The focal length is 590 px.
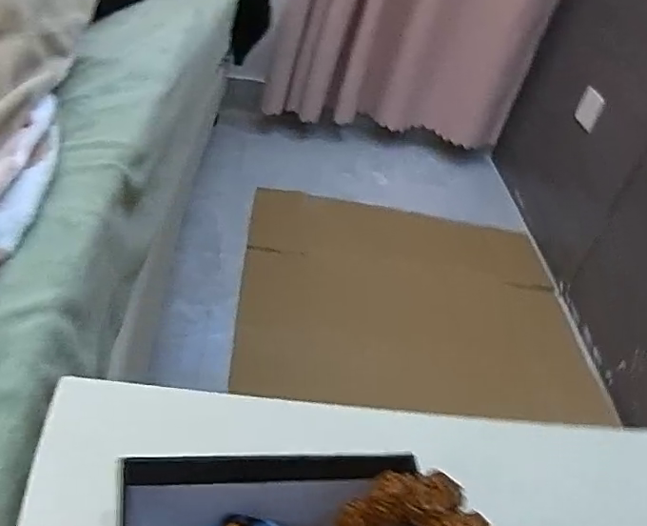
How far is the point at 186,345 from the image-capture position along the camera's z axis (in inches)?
36.27

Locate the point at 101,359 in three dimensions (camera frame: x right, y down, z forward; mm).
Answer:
(-176, 65, 433)

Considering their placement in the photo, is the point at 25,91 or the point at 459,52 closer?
the point at 25,91

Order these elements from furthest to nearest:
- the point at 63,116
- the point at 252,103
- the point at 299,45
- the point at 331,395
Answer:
the point at 252,103 > the point at 299,45 > the point at 331,395 > the point at 63,116

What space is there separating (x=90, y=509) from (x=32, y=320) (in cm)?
14.0

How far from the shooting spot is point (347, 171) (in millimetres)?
1494

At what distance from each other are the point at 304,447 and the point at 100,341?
23.1cm

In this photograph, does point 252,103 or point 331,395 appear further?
point 252,103

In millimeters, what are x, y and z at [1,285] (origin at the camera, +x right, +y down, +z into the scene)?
(-201, 1, 325)

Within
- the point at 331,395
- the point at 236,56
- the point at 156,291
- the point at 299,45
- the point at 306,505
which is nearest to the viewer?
the point at 306,505

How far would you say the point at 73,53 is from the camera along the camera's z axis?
22.54 inches

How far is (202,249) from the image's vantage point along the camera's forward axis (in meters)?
1.132

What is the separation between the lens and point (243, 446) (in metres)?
0.256

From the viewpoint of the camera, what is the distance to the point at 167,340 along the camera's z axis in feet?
3.022

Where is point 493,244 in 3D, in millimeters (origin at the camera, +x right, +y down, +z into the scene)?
(396, -50, 1349)

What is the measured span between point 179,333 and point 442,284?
537mm

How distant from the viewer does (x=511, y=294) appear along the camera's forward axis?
1.190 metres

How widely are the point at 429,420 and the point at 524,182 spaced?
1.358 metres

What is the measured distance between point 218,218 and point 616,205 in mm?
812

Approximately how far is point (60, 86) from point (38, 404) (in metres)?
0.422

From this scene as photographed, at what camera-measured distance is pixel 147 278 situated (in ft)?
2.120

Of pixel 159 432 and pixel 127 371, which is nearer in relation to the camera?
pixel 159 432

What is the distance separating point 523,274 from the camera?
1.268 metres
